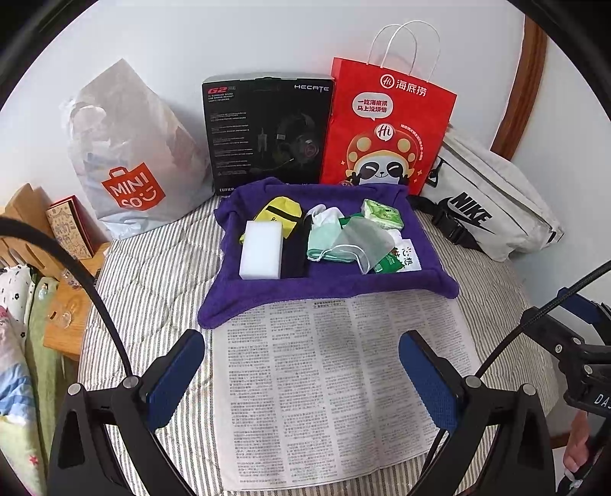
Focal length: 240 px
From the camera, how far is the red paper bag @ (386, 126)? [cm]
Approximately 34.3 cm
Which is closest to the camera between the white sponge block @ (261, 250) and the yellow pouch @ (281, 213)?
The white sponge block
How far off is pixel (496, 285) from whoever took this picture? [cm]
Approximately 35.6 cm
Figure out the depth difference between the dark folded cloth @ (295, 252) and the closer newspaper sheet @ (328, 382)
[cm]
Approximately 8.5 cm
